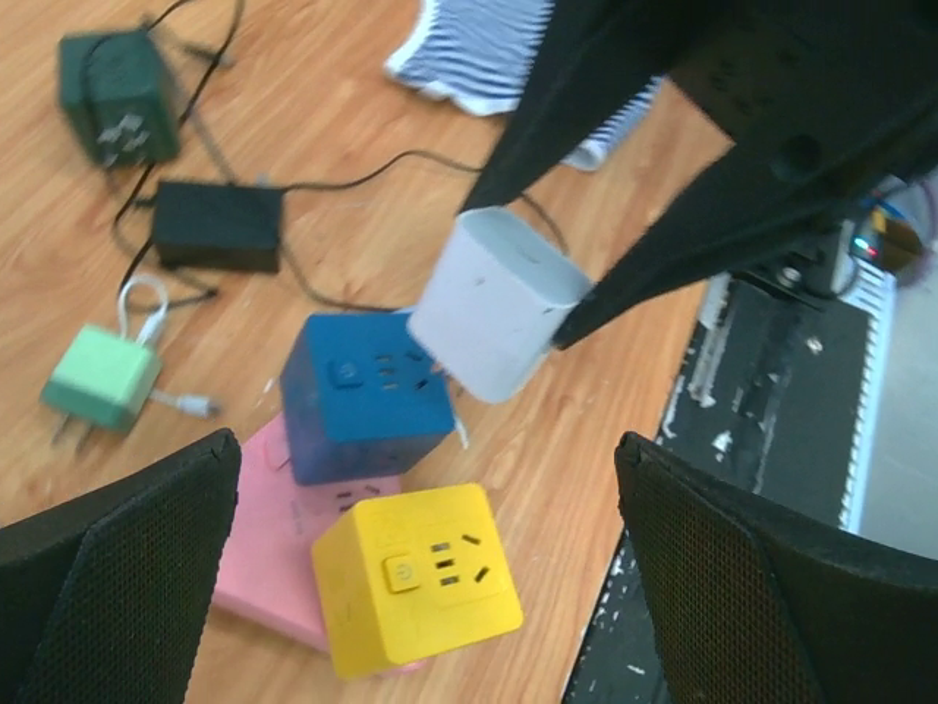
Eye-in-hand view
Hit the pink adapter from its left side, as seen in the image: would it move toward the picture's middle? yes
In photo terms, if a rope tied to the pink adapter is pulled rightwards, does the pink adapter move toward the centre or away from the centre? toward the centre
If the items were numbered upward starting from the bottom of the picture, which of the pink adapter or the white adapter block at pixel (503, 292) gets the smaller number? the pink adapter
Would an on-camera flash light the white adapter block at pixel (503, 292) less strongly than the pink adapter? no
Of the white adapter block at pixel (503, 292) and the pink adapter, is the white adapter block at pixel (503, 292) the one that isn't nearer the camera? no
